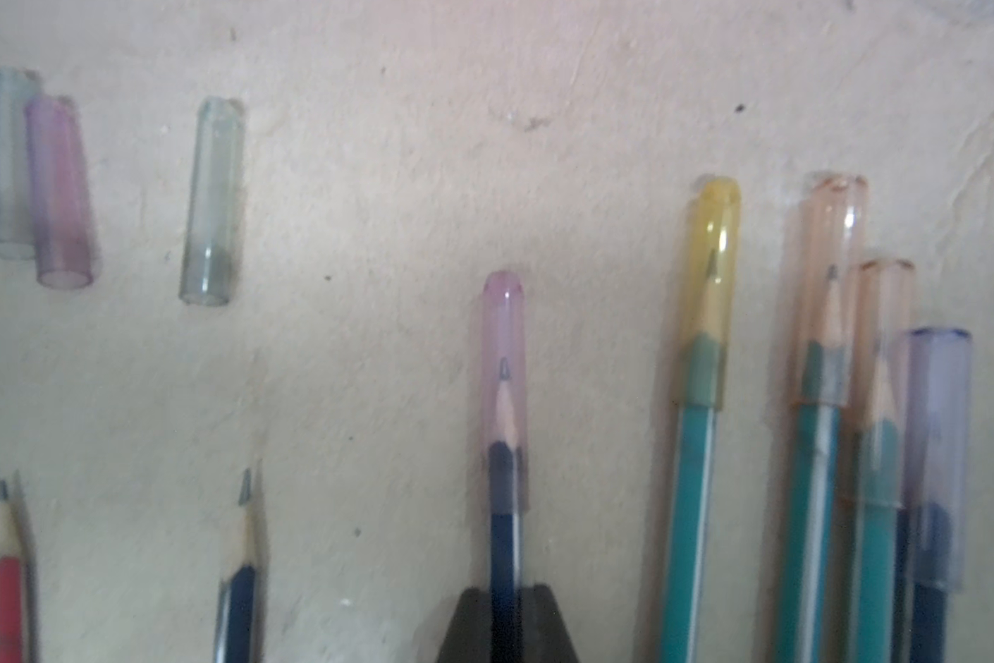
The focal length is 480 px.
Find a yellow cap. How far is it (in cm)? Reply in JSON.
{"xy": [708, 288], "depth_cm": 11.0}
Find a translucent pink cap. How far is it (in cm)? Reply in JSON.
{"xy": [60, 199], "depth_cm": 12.2}
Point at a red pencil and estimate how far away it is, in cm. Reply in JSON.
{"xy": [3, 623], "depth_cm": 10.3}
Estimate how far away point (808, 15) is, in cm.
12.1
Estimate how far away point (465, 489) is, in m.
0.105
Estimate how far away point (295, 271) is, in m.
0.116
